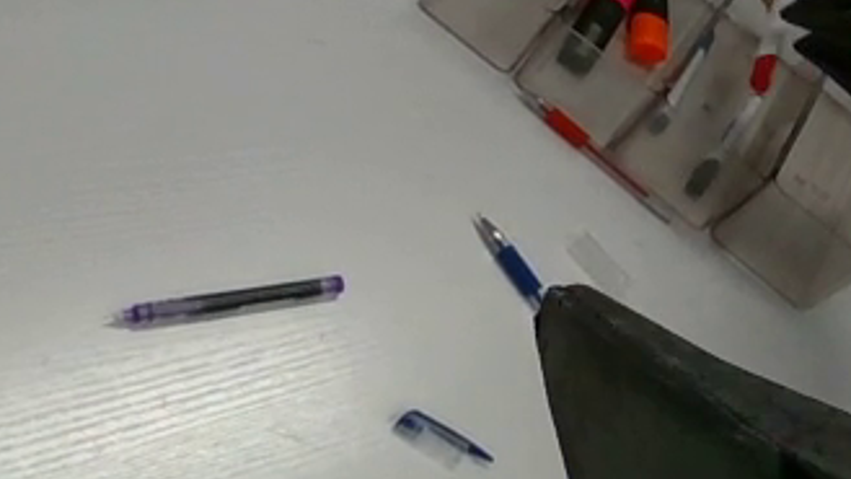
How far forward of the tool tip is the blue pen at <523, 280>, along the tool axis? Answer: Estimated 23.1 centimetres.
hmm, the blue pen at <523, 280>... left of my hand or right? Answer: Right!
